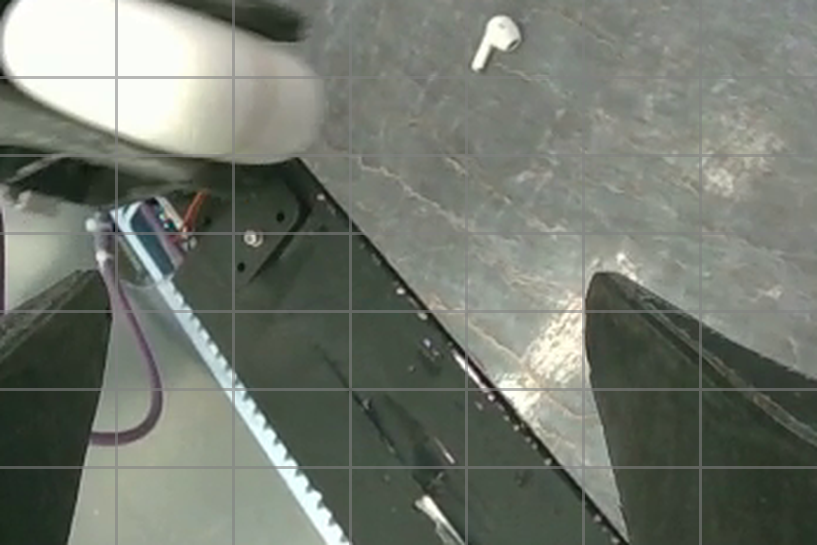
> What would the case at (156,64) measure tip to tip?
I'd guess 5.9 centimetres.
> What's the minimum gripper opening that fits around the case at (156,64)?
2.3 centimetres wide.
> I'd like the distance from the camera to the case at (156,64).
Estimated at 14.3 centimetres.
